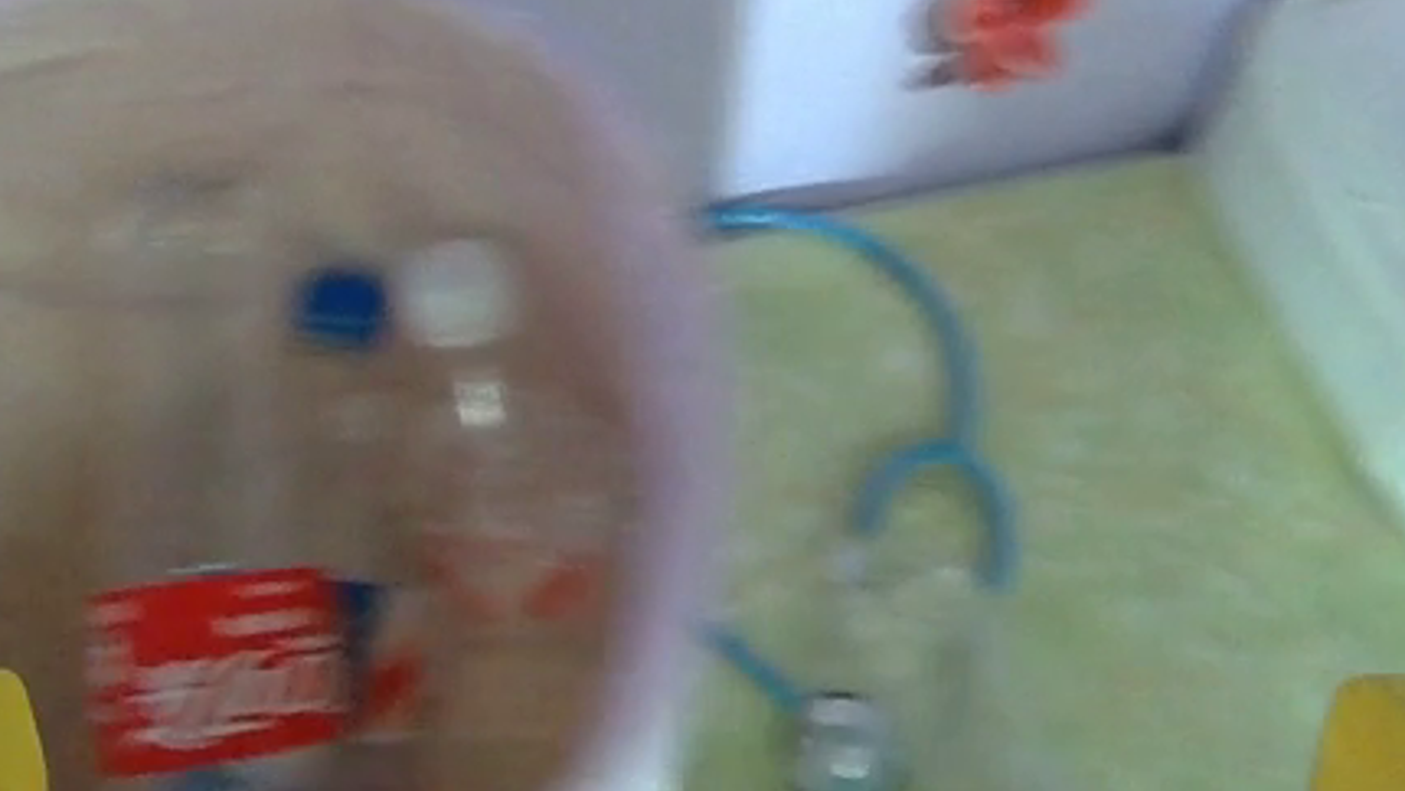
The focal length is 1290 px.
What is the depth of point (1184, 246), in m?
0.636
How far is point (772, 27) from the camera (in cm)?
56.6
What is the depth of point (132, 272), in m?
0.400
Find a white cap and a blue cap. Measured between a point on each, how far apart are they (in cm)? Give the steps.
White cap: pixel (455, 289), depth ≈ 37.3 cm
Blue cap: pixel (341, 302), depth ≈ 40.6 cm
Difference in the image plane ≈ 4.2 cm
Depth difference = 40.6 - 37.3 = 3.3 cm
Total distance = sqrt(difference in the image plane^2 + depth difference^2) = sqrt(4.2^2 + 3.3^2) = 5.3 cm
